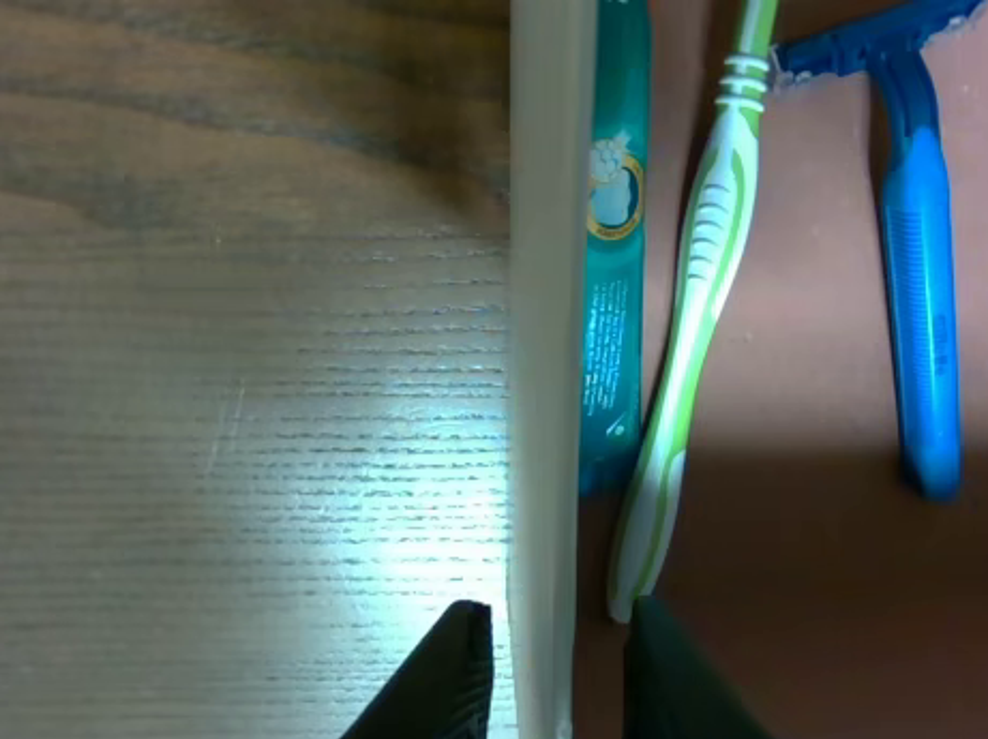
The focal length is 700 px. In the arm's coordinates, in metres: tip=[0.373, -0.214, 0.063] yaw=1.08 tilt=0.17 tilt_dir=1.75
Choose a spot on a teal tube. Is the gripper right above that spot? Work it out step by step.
Teal tube: at (618, 153)
Where the gripper would land: (495, 425)
Gap right in the image ~ 0.024 m
Gap up in the image ~ 0.061 m
Image right, in the arm's axes = (cos(yaw), sin(yaw)) = (cos(1.08), sin(1.08)) = (0.471, 0.882)
Image up, in the arm's axes = (-sin(yaw), cos(yaw)) = (-0.882, 0.471)
Move = gap right * image right + gap up * image up = 0.024 * (0.471, 0.882) + 0.061 * (-0.882, 0.471) = (-0.042, 0.050) m
New position = tip + move = (0.373, -0.214) + (-0.042, 0.050) = (0.331, -0.164) m
Length of the move = sqrt((-0.042)**2 + 0.050**2) = 0.065 m
Lined up (within 0.02 m)? 0.065 >= 0.02, so no
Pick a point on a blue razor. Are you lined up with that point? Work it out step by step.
Blue razor: at (875, 43)
Where the gripper would land: (495, 425)
Gap right in the image ~ 0.075 m
Gap up in the image ~ 0.082 m
Image right, in the arm's axes = (cos(yaw), sin(yaw)) = (cos(1.08), sin(1.08)) = (0.471, 0.882)
Image up, in the arm's axes = (-sin(yaw), cos(yaw)) = (-0.882, 0.471)
Move = gap right * image right + gap up * image up = 0.075 * (0.471, 0.882) + 0.082 * (-0.882, 0.471) = (-0.037, 0.105) m
New position = tip + move = (0.373, -0.214) + (-0.037, 0.105) = (0.336, -0.109) m
Length of the move = sqrt((-0.037)**2 + 0.105**2) = 0.111 m
Lined up (within 0.02 m)? 0.111 >= 0.02, so no
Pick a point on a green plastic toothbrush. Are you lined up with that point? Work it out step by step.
Green plastic toothbrush: at (729, 168)
Where the gripper would land: (495, 425)
Gap right in the image ~ 0.049 m
Gap up in the image ~ 0.058 m
Image right, in the arm's axes = (cos(yaw), sin(yaw)) = (cos(1.08), sin(1.08)) = (0.471, 0.882)
Image up, in the arm's axes = (-sin(yaw), cos(yaw)) = (-0.882, 0.471)
Move = gap right * image right + gap up * image up = 0.049 * (0.471, 0.882) + 0.058 * (-0.882, 0.471) = (-0.028, 0.071) m
New position = tip + move = (0.373, -0.214) + (-0.028, 0.071) = (0.345, -0.143) m
Length of the move = sqrt((-0.028)**2 + 0.071**2) = 0.076 m
Lined up (within 0.02 m)? 0.076 >= 0.02, so no
